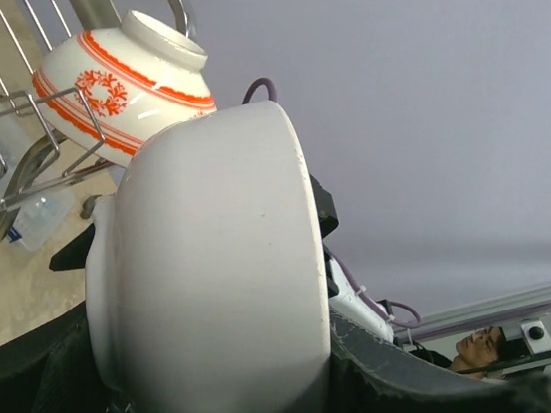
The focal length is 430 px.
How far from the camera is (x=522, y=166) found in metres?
0.773

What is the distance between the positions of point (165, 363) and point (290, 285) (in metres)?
0.031

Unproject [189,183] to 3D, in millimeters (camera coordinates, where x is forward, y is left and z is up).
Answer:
(94, 19, 5)

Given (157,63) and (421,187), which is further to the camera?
(421,187)

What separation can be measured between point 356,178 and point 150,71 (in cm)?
63.7

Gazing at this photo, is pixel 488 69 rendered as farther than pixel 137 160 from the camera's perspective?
Yes

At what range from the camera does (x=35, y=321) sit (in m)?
0.555

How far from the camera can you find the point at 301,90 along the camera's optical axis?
777 millimetres

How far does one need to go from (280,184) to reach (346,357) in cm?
3.7

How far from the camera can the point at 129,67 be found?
0.682 ft

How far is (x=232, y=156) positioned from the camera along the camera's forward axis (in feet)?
0.320

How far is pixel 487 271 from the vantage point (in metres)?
0.841

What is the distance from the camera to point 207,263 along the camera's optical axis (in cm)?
8.6

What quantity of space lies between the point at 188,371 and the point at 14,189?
0.341m

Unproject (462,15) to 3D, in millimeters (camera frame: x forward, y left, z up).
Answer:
(710, -293, 302)

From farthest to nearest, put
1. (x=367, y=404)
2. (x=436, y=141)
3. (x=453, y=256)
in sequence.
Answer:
(x=453, y=256) → (x=436, y=141) → (x=367, y=404)

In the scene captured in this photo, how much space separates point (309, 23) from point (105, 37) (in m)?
0.590

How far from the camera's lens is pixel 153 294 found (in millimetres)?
87

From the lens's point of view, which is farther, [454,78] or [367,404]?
[454,78]

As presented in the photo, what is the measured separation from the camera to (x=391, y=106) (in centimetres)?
76.7

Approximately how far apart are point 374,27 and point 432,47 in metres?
0.100

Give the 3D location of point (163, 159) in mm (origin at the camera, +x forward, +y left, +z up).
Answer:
(100, 27, 11)

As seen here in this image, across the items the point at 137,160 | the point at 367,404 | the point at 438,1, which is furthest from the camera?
the point at 438,1
